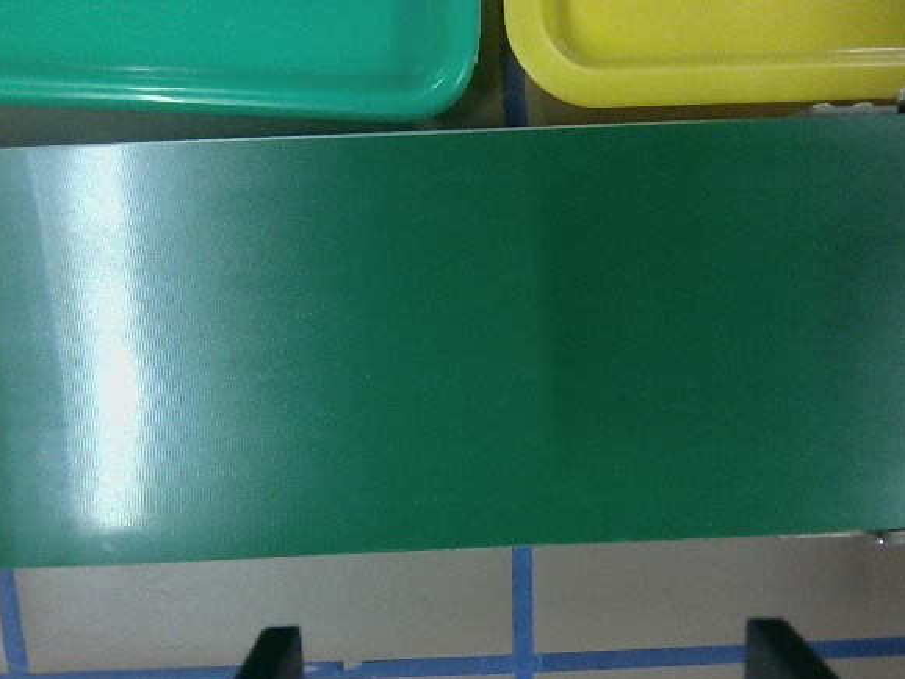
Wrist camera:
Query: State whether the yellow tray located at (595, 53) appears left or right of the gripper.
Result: right
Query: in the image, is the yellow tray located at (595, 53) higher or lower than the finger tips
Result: higher
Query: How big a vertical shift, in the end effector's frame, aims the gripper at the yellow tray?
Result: up 6.9 inches
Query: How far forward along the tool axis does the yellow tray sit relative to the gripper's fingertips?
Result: about 6.4 inches
